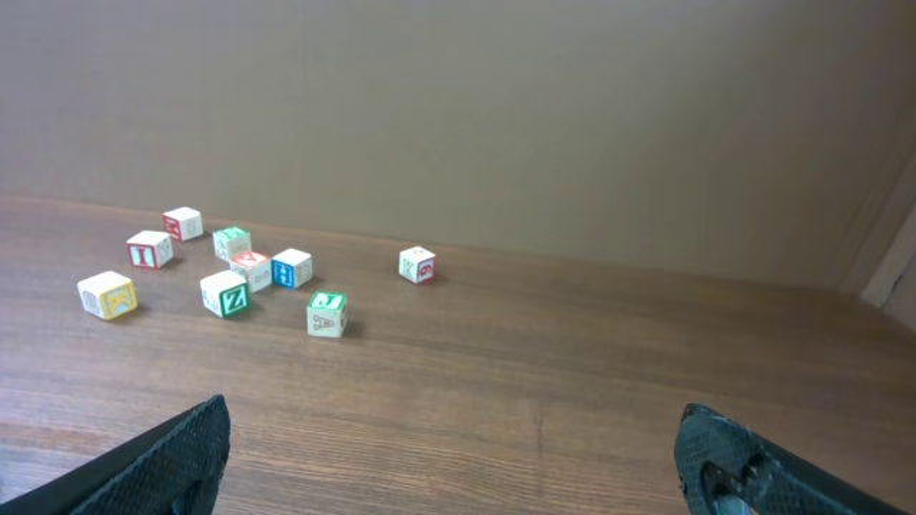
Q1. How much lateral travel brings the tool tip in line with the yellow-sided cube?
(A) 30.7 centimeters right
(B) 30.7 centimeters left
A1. (B) 30.7 centimeters left

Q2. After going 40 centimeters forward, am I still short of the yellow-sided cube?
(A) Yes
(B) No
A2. (B) No

